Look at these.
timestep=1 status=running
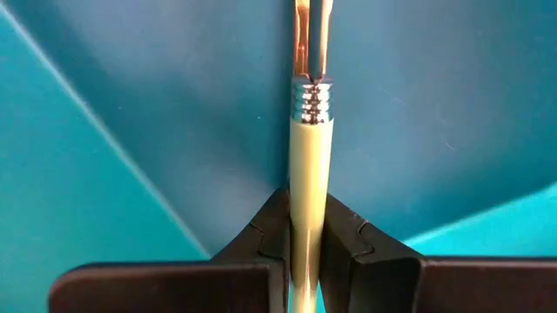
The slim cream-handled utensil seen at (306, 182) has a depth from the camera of 7 cm.
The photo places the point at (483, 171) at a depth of 12 cm.
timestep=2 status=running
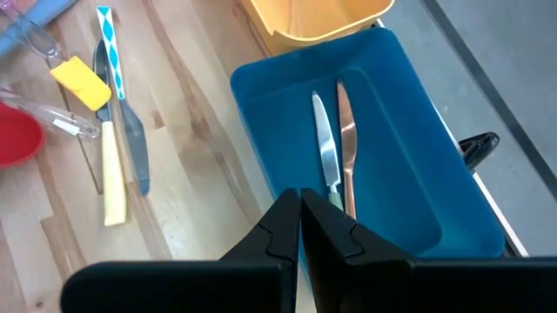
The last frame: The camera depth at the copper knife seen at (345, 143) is 33 cm.
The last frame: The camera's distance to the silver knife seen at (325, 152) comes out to 32 cm.
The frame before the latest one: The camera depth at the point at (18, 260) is 12 cm.
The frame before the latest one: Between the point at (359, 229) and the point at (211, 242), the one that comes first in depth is the point at (359, 229).
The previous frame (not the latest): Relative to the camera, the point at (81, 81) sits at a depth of 9 cm.
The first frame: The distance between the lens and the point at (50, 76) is 9 cm.
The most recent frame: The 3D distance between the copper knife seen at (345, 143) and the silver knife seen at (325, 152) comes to 3 cm.
